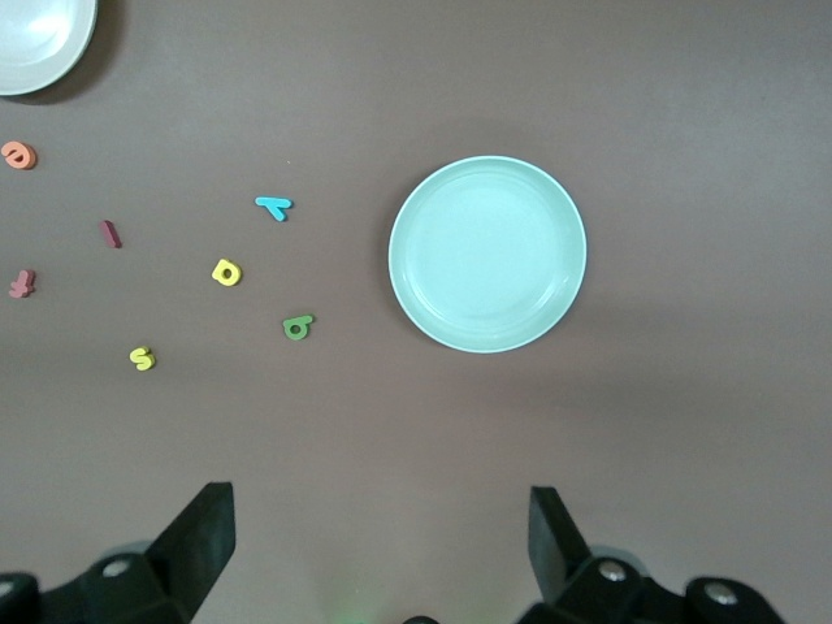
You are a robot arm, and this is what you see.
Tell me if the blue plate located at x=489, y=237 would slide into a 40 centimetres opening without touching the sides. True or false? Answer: True
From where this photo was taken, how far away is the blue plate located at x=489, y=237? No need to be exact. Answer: 52 centimetres
